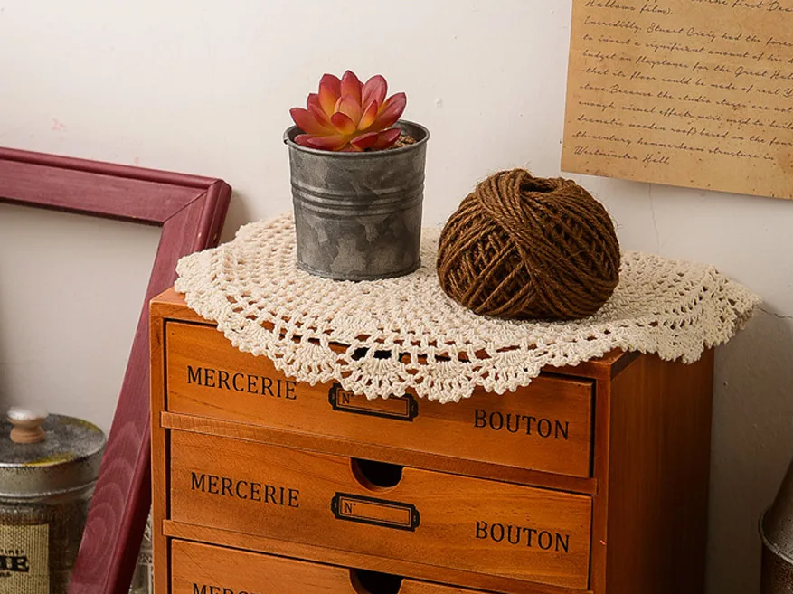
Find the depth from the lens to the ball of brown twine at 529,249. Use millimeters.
1150

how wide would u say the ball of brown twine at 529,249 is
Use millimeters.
91

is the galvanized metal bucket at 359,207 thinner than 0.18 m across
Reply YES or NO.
YES

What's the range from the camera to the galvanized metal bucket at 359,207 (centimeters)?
121.7

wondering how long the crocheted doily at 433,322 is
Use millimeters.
284

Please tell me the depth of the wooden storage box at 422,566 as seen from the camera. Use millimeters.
1215

